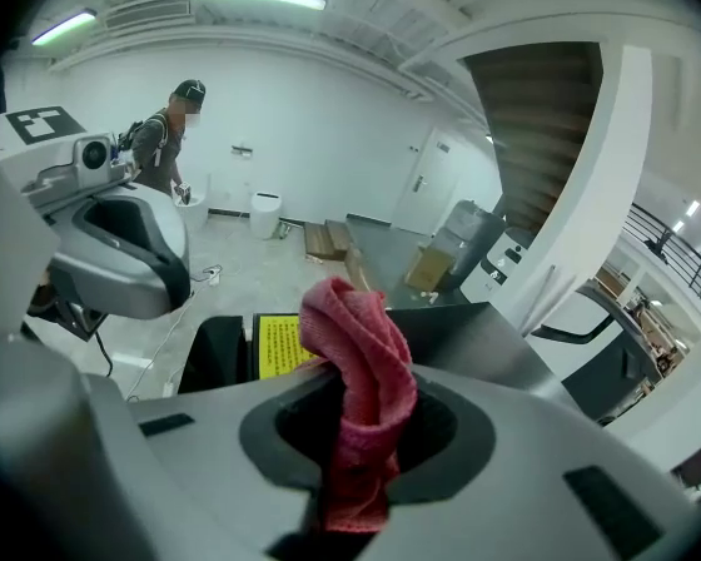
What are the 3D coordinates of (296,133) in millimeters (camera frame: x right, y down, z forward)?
(-820, -2089, 2252)

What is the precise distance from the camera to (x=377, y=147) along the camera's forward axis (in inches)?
102.20

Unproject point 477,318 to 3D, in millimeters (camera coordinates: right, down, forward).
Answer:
(190, 60, 247)

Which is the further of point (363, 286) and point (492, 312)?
point (363, 286)

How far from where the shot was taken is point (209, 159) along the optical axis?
215.5cm

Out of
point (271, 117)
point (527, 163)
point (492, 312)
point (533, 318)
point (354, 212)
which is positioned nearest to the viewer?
point (492, 312)

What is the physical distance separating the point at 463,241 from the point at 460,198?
228.1cm

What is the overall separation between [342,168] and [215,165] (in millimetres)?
1946

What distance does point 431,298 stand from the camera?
1839 millimetres

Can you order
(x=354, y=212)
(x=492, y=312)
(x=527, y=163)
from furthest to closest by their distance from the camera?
(x=354, y=212)
(x=527, y=163)
(x=492, y=312)

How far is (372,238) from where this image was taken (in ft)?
9.615

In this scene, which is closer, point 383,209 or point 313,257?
point 313,257

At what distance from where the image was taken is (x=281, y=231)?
106.53 inches

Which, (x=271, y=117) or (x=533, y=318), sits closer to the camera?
(x=533, y=318)

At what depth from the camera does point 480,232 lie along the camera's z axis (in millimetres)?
1796

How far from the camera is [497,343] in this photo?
8.54 inches

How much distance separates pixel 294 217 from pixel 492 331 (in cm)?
329.2

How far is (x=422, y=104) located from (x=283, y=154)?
7.698 feet

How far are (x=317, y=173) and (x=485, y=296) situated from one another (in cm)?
281.7

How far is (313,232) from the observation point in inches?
115.98

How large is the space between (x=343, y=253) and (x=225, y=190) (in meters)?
2.115

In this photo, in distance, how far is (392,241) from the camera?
3.066m

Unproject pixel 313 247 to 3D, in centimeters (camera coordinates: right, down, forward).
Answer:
(-51.9, -46.1, 260.9)
